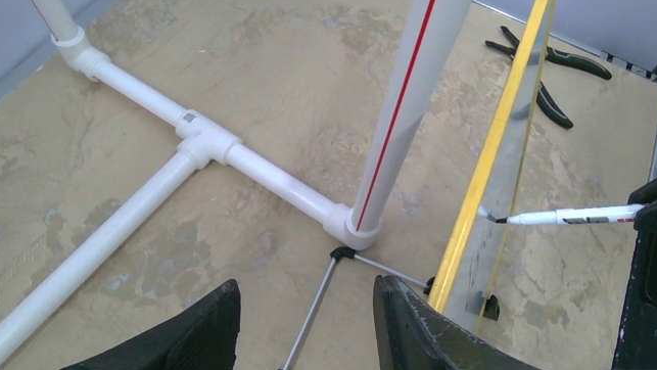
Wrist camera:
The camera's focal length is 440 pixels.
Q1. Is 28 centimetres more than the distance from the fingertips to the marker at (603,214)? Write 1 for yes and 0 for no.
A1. 1

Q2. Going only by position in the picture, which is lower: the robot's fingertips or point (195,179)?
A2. the robot's fingertips

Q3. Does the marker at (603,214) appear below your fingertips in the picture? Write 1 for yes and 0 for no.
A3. 0

